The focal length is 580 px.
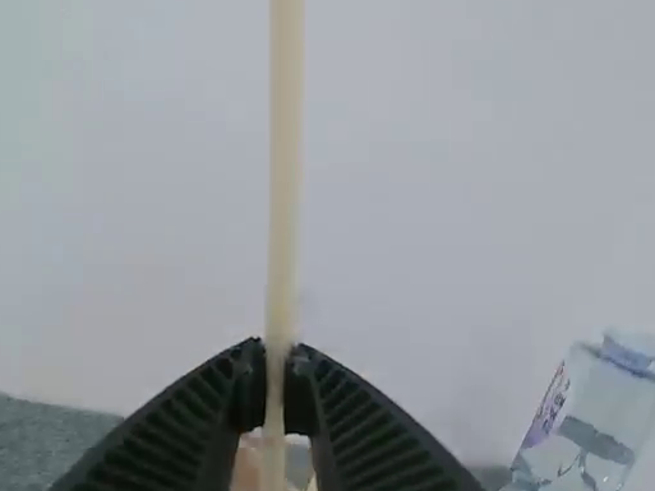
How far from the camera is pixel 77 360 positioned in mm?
440

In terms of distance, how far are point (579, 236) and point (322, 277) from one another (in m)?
0.207

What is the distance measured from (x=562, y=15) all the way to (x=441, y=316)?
24.2cm

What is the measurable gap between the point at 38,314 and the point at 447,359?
332 mm

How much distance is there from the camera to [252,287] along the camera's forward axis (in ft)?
1.475

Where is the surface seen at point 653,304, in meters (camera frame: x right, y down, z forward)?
(0.275, 0.050, 0.506)

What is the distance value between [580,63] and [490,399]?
0.964 ft

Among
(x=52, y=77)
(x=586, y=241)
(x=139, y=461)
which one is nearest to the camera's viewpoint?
(x=139, y=461)

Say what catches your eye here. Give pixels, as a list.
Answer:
- stick (285, 129)
- plastic water bottle (589, 436)

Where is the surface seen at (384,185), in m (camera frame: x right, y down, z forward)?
(0.043, -0.045, 0.439)

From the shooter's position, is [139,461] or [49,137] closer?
[139,461]

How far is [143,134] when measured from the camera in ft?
1.267

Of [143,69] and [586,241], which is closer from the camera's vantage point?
[143,69]

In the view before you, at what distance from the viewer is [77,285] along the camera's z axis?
1.373 ft

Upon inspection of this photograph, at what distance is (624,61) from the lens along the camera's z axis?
1.364ft

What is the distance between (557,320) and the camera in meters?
0.505

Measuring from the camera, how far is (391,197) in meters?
0.443

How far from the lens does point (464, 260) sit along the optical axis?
0.473 metres
